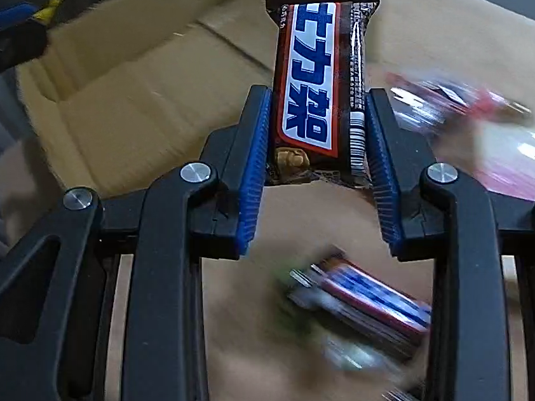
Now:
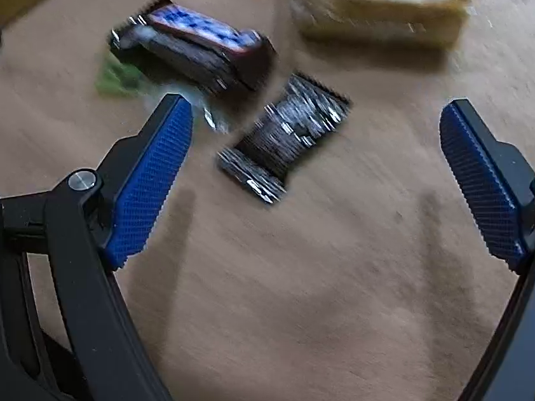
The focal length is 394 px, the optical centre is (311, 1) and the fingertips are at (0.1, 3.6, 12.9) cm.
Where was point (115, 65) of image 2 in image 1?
[287, 311]
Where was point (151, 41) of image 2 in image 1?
[340, 313]
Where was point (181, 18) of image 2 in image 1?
[359, 284]
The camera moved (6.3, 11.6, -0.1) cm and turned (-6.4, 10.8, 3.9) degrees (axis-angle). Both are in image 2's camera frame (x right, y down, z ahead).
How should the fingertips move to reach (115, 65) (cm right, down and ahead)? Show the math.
Same point in image 1: (287, 311)
Lens distortion: too large to triangulate
Depth by eye ≈ 17.4 cm
Right of the camera ≈ -9.7 cm
Down from the camera ≈ 3.2 cm
From the fingertips = (right, down, depth) − fingertips = (-9.7, 3.2, 17.4) − (0.1, 3.6, 12.9) = (-9.8, -0.4, 4.5) cm
Would closing now pinch that exact spot? no
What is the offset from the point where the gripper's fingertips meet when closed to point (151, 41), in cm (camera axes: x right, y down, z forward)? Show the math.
Same point in image 1: (340, 313)
Lens distortion: too large to triangulate
Depth by eye ≈ 16.6 cm
Right of the camera ≈ -7.2 cm
Down from the camera ≈ 1.8 cm
From the fingertips = (right, down, depth) − fingertips = (-7.2, 1.8, 16.6) − (0.1, 3.6, 12.9) = (-7.3, -1.8, 3.7) cm
Would closing now pinch that exact spot? no
